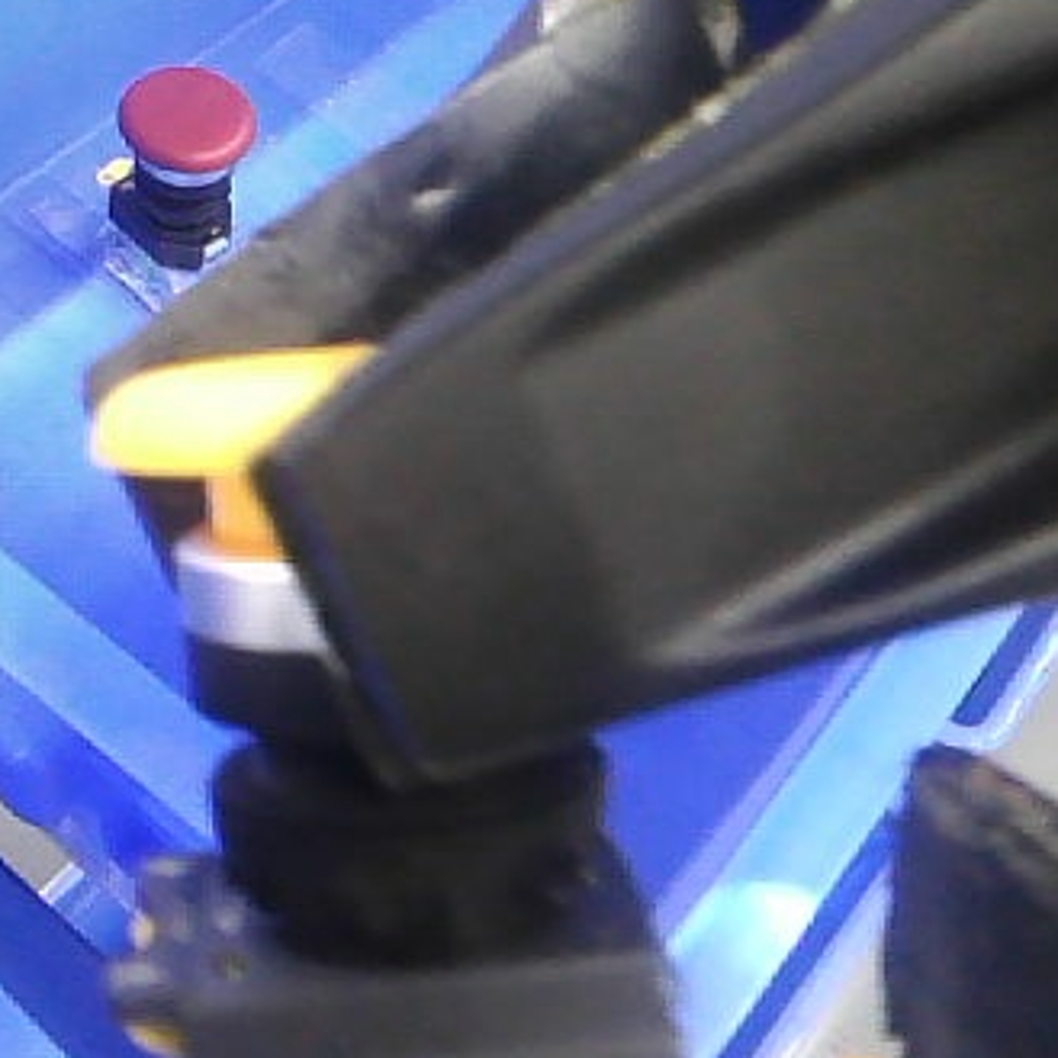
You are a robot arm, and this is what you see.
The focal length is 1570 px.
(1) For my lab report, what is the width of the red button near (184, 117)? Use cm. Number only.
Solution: 3.7
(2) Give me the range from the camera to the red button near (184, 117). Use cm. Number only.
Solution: 43.9
